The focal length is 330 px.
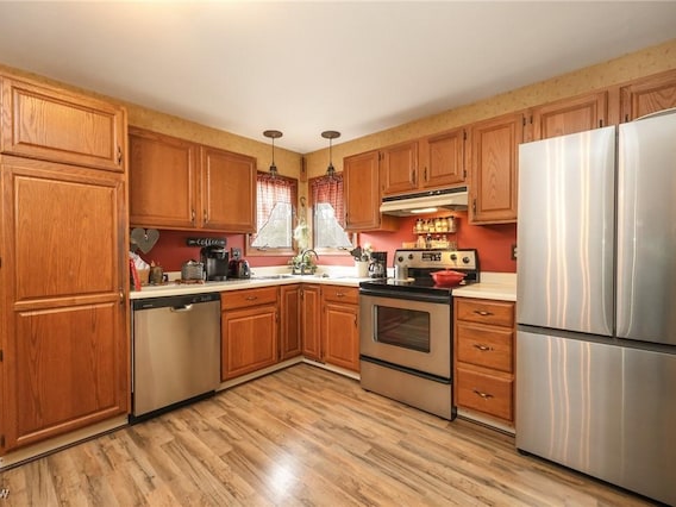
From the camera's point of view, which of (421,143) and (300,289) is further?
(300,289)

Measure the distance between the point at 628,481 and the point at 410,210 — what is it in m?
2.19

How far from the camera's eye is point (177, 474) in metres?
1.77

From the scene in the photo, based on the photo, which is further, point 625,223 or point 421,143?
point 421,143

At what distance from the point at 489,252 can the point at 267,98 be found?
2.33m

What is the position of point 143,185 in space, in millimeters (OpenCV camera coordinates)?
(-1577, -553, 2581)

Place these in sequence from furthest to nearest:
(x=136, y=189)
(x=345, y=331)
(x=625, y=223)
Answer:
(x=345, y=331) → (x=136, y=189) → (x=625, y=223)

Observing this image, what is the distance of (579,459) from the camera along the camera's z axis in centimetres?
184

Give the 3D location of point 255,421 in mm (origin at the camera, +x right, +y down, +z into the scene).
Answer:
(-602, 1215, 2342)

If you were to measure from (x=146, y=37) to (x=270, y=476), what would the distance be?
2.64 metres

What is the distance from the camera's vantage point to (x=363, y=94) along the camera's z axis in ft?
8.99

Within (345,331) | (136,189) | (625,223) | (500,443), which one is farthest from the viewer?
(345,331)

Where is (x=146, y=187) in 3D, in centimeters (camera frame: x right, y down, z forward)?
(-156, -54, 260)

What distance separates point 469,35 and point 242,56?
1425mm

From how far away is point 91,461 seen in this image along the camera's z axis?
187 cm

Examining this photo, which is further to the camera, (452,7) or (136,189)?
(136,189)

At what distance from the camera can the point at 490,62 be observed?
2.32 metres

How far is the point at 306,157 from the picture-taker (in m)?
4.36

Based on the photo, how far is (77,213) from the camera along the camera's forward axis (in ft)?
6.60

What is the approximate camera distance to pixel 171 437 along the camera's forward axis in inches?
83.8

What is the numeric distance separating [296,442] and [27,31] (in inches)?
117

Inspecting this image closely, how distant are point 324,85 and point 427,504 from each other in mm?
2749

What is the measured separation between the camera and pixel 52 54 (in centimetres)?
205
